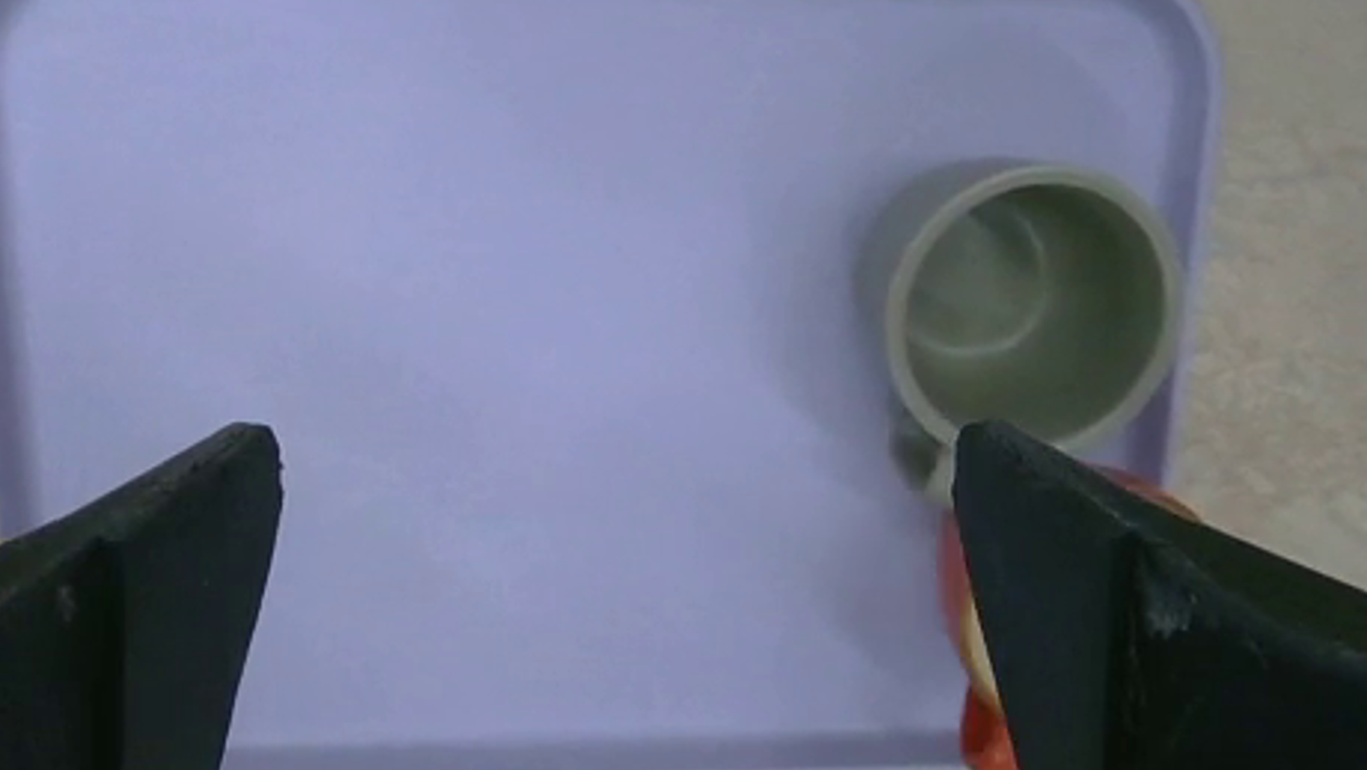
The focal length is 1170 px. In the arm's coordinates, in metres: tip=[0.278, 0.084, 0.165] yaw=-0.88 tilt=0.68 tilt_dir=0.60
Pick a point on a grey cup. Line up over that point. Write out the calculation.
Grey cup: at (1023, 283)
Where the gripper would land: (579, 252)
Error right in the picture: about 0.114 m
Error up in the picture: about -0.008 m
Picture right, in the arm's axes = (cos(yaw), sin(yaw)) = (cos(-0.88), sin(-0.88)) = (0.637, -0.771)
Picture up, in the arm's axes = (-sin(yaw), cos(yaw)) = (0.771, 0.637)
Move = error right * picture right + error up * picture up = 0.114 * (0.637, -0.771) + (-0.008) * (0.771, 0.637) = (0.066, -0.093) m
New position = tip + move = (0.278, 0.084) + (0.066, -0.093) = (0.344, -0.009) m
Length of the move = sqrt(0.066^2 + (-0.093)^2) = 0.114 m
Lined up before moving (within 0.02 m)? 0.114 >= 0.02, so no
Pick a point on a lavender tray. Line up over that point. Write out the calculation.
Lavender tray: at (494, 218)
Where the gripper would land: (579, 252)
Error right in the picture: about -0.021 m
Error up in the picture: about 0.009 m
Picture right, in the arm's axes = (cos(yaw), sin(yaw)) = (cos(-0.88), sin(-0.88)) = (0.637, -0.771)
Picture up, in the arm's axes = (-sin(yaw), cos(yaw)) = (0.771, 0.637)
Move = error right * picture right + error up * picture up = -0.021 * (0.637, -0.771) + 0.009 * (0.771, 0.637) = (-0.006, 0.022) m
New position = tip + move = (0.278, 0.084) + (-0.006, 0.022) = (0.272, 0.106) m
Length of the move = sqrt((-0.006)^2 + 0.022^2) = 0.023 m
Lined up before moving (within 0.02 m)? 0.023 >= 0.02, so no
